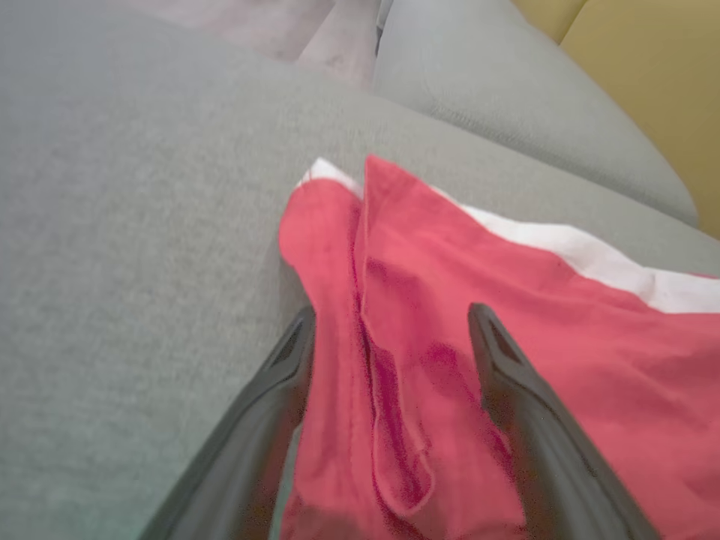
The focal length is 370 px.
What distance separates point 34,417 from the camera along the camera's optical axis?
3.83 inches

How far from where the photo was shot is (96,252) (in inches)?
5.18

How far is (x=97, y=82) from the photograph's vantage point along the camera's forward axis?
0.653 ft

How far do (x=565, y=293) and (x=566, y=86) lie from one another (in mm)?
641

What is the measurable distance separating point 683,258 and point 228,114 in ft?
1.165

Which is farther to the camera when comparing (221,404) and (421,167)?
(421,167)

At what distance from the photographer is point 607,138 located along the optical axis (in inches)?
21.67

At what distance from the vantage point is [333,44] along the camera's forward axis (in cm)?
147.6

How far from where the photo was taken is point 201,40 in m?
0.279

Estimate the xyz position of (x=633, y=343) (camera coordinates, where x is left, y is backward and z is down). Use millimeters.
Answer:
(-116, -142, 31)

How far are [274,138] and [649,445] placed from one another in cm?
22.1

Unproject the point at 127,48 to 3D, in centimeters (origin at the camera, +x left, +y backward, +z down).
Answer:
(14.2, -23.6, -13.5)

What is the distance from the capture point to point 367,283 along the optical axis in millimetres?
134

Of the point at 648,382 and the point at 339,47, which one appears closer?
the point at 648,382

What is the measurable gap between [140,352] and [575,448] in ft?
0.387

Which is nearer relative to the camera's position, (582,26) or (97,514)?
(97,514)

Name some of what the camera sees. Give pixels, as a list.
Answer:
- red hem (386, 376)

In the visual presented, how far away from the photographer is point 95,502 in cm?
9.0
